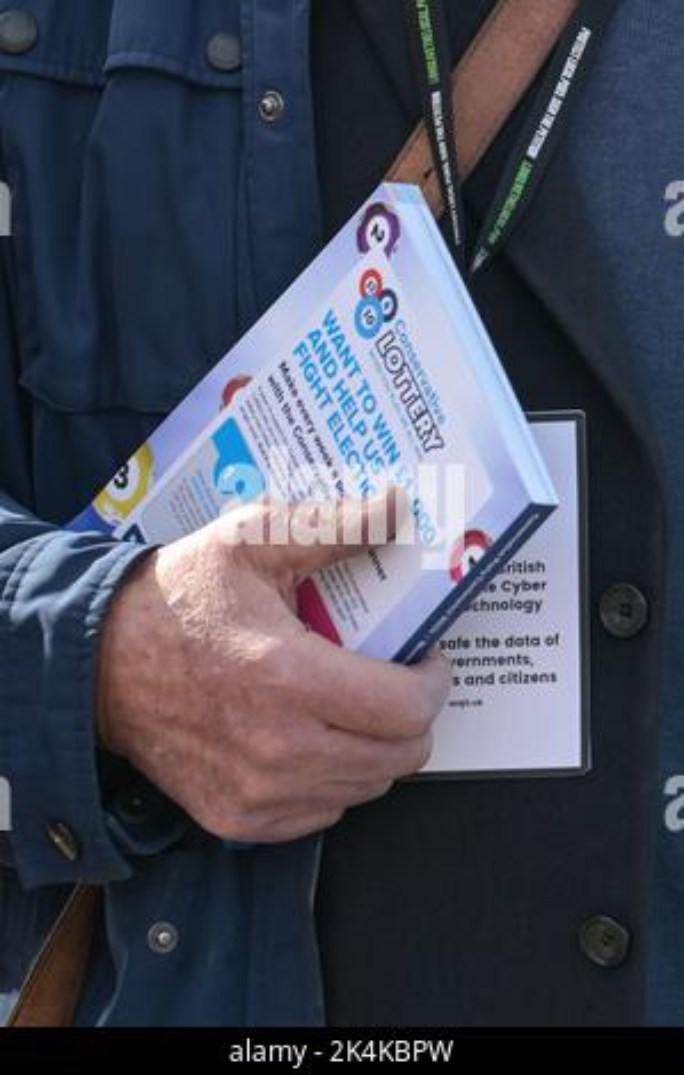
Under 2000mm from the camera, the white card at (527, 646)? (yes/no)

yes

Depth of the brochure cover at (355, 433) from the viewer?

968mm

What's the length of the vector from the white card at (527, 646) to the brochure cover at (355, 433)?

123mm

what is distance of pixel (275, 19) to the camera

1024mm

